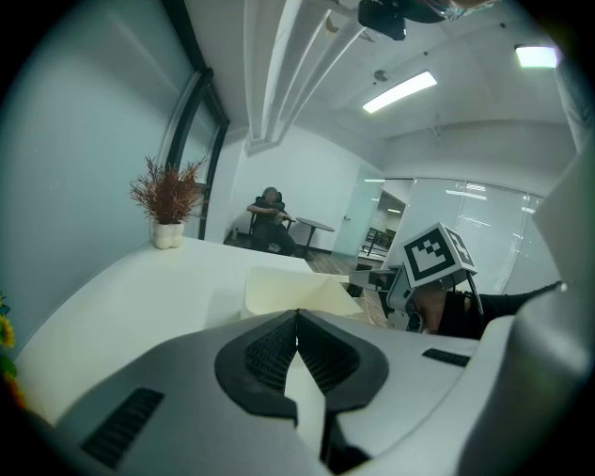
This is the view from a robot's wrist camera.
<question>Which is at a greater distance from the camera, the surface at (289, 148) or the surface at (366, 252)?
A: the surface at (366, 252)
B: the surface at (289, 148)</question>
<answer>A: the surface at (366, 252)</answer>
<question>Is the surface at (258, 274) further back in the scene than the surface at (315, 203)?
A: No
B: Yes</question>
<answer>A: No</answer>
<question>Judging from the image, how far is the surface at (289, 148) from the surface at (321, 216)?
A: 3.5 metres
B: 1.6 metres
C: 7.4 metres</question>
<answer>B: 1.6 metres</answer>
